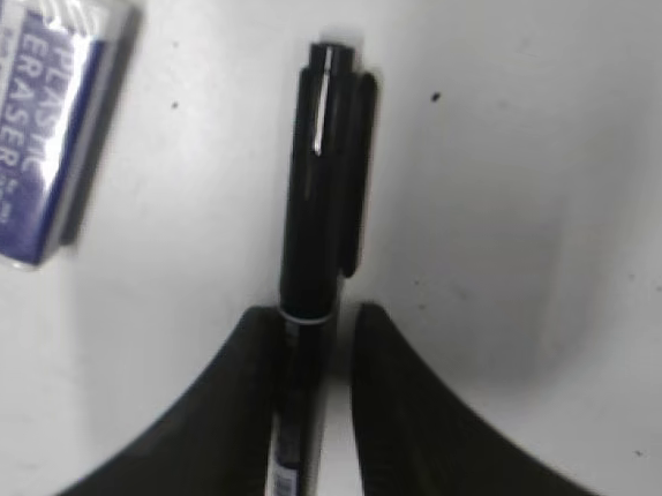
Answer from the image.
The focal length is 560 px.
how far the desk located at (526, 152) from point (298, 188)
Straight line: 40 millimetres.
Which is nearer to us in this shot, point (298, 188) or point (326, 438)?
Point (298, 188) is closer.
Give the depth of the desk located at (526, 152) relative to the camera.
About 98 millimetres from the camera.
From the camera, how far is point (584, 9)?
89 millimetres.
